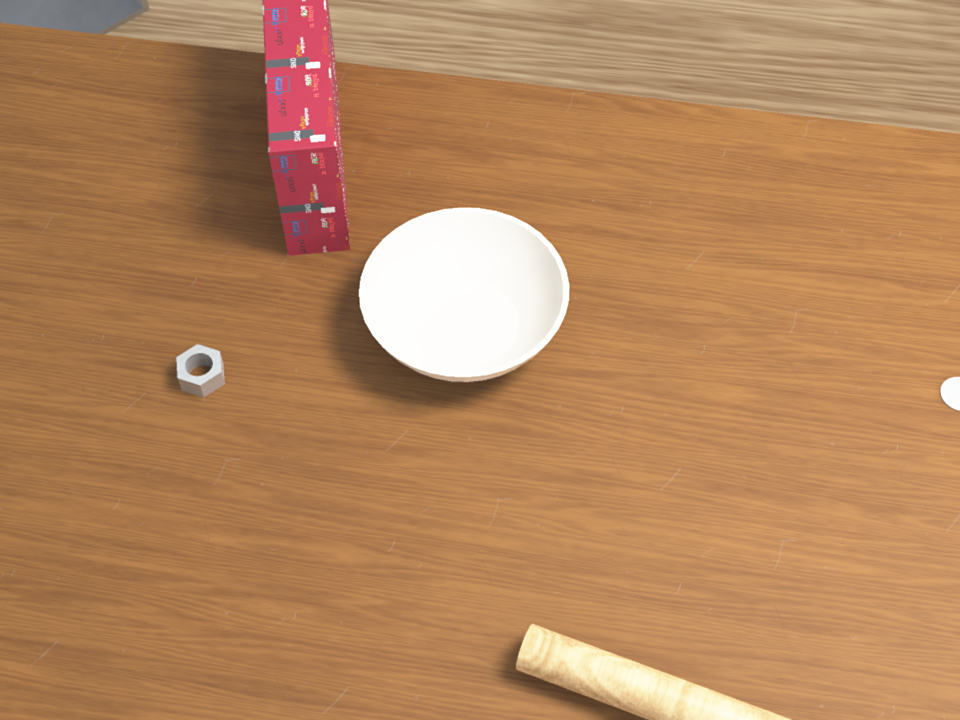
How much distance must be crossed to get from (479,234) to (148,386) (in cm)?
22.0

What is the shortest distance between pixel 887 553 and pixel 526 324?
0.248 meters

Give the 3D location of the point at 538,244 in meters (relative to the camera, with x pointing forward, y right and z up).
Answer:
(0.881, 0.035, 0.070)

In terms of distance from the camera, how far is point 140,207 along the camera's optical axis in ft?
3.105

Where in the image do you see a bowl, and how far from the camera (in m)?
[464,294], 0.900 m

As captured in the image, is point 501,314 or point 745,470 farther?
point 501,314

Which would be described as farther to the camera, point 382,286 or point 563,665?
point 382,286

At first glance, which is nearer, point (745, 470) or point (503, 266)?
point (745, 470)

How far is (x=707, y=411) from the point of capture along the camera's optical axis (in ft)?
2.807

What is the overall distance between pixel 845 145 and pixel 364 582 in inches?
17.33

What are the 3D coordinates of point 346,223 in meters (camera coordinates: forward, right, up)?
(0.902, -0.083, 0.085)

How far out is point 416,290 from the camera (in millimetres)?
897

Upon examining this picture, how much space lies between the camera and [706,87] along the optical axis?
189.5 centimetres

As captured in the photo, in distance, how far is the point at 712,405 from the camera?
33.77 inches

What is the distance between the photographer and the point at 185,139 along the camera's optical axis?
979 millimetres

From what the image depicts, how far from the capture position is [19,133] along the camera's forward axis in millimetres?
984

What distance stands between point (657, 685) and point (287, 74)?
0.417 meters

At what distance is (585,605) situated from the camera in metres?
0.788
